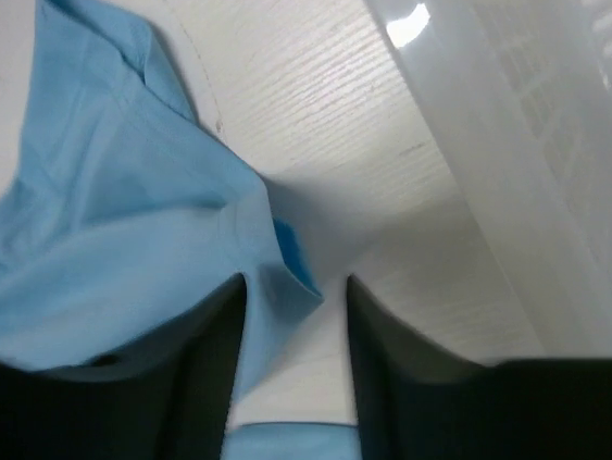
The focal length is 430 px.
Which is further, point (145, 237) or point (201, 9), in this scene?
point (145, 237)

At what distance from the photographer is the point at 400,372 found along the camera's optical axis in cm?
6.8

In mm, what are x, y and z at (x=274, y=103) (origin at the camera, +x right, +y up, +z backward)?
(-15, 59, -201)

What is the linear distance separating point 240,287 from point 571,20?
0.484 feet

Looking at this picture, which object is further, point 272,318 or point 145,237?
point 145,237

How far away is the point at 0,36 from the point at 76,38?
2.47 inches

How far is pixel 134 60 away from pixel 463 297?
0.201m

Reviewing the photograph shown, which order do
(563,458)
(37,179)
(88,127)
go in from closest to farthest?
(563,458) < (88,127) < (37,179)

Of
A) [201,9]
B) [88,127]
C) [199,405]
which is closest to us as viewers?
[199,405]

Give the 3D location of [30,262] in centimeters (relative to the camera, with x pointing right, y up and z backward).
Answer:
(-18.2, -2.2, -28.2)

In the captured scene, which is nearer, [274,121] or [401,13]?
[401,13]

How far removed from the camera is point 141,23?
21.1 cm

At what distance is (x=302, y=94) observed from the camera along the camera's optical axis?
0.194 m

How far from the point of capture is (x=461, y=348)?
0.203 meters

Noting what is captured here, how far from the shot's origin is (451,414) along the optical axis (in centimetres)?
4.4

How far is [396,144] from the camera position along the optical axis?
0.186m

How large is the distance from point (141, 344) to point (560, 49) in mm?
167

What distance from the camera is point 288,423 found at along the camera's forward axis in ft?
0.851

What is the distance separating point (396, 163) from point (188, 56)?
11.5cm

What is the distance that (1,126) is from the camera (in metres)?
0.273

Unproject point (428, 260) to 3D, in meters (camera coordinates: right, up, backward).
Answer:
(0.057, -0.014, -0.196)

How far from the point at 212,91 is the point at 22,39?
0.128 m

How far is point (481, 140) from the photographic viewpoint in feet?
0.566
